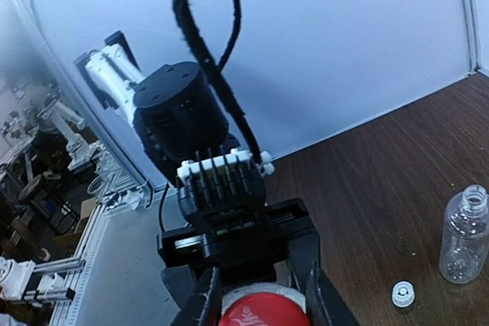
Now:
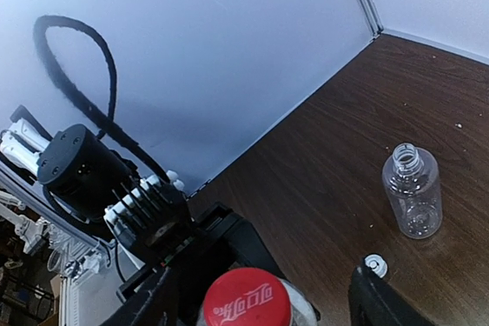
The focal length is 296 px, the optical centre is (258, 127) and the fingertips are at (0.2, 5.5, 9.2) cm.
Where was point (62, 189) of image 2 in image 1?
[157, 117]
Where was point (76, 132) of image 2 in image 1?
[188, 68]
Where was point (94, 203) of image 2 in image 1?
[180, 143]
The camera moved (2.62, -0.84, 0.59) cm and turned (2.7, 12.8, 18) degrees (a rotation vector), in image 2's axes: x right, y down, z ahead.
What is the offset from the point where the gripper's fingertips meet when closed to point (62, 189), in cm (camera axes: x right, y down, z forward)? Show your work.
Same point in image 1: (157, 117)
Lens distortion: too large to triangulate
Depth ≈ 17.2 cm
Right of the camera ≈ -13.8 cm
Down from the camera ≈ 4.3 cm
Offset = (right, down, depth) − fingertips = (-13.8, 4.3, 17.2) − (0.2, 5.5, 9.2) = (-14.0, -1.2, 8.0) cm
Between the fingers? no
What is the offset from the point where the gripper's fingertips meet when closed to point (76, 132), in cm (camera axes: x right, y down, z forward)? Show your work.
Same point in image 1: (188, 68)
Lens distortion: too large to triangulate
Depth ≈ 19.2 cm
Right of the camera ≈ -13.6 cm
Down from the camera ≈ 0.4 cm
Offset = (right, down, depth) − fingertips = (-13.6, 0.4, 19.2) − (0.2, 5.5, 9.2) = (-13.8, -5.1, 10.0) cm
Between the fingers? no
